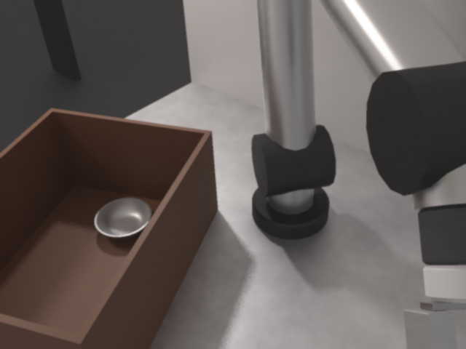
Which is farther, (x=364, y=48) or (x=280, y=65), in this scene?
(x=280, y=65)

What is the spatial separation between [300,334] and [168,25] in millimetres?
2925

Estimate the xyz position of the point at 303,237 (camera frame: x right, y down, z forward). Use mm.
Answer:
(117, 105, 833)

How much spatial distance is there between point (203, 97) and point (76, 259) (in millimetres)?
554

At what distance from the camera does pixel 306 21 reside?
2.299ft

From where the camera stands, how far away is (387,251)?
809mm

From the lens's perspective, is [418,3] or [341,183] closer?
[418,3]

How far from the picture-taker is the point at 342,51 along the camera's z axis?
3.101 feet

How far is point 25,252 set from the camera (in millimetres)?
837

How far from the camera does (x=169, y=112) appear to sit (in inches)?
46.40

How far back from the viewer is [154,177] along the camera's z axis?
891mm

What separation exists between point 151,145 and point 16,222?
25.4 cm

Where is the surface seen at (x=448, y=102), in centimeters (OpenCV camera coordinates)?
(15.7, -5.3, 36.4)

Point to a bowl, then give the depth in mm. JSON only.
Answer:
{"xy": [123, 218], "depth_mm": 887}

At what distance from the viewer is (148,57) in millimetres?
2944

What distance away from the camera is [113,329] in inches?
22.46

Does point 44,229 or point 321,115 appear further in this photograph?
point 321,115

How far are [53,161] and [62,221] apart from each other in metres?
0.108
